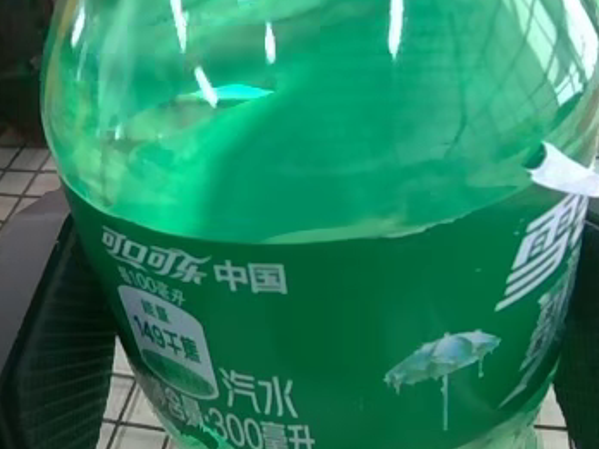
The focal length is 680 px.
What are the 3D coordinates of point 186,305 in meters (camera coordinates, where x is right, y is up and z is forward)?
(-0.010, -0.007, 0.062)

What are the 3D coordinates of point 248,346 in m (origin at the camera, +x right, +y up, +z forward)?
(-0.005, -0.011, 0.063)

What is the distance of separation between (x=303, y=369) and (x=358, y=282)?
0.036 feet

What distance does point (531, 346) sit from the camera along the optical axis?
0.071 m

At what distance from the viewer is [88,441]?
75mm

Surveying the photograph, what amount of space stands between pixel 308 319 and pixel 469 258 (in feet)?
0.048

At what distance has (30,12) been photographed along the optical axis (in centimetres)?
21.1

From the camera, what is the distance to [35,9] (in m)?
0.212

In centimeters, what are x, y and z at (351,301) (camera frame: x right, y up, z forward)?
(0.4, -0.6, 5.9)

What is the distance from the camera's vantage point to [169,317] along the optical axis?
0.064 m

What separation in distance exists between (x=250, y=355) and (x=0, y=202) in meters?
0.201

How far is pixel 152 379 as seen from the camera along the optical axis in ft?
0.243

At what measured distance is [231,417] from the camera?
0.232ft

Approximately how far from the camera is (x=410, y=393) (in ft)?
0.219

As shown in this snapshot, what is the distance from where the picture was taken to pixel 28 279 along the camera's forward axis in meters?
0.068

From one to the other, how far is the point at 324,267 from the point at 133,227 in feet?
0.056

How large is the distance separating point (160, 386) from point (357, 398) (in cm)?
2.2
